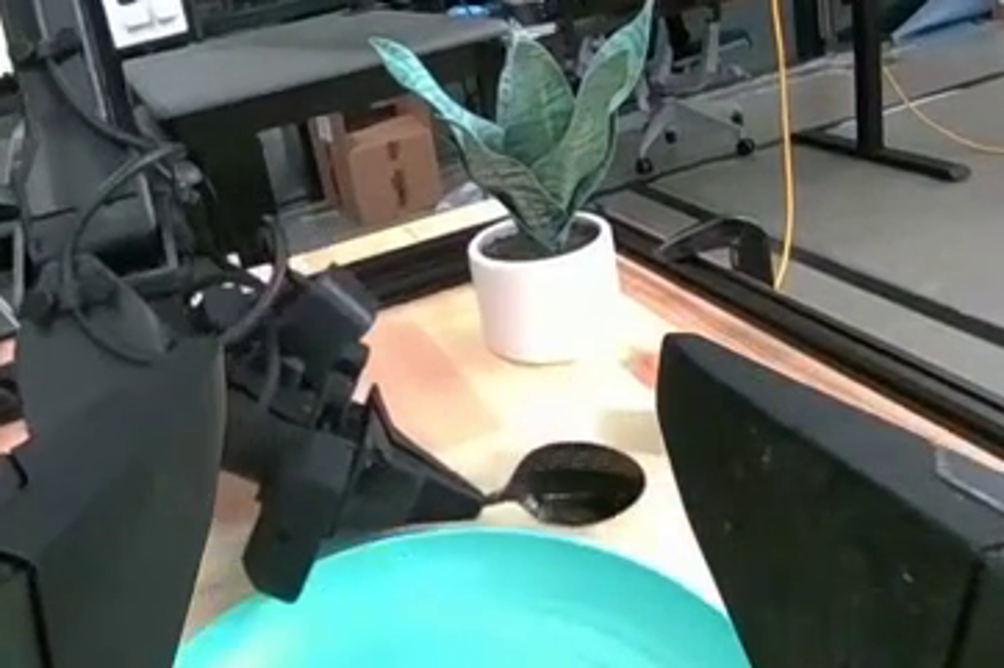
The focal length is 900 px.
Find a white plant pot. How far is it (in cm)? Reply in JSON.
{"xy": [550, 300], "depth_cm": 57.7}
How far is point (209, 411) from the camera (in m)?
0.096
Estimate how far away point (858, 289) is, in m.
2.246
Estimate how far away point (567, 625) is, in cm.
35.7
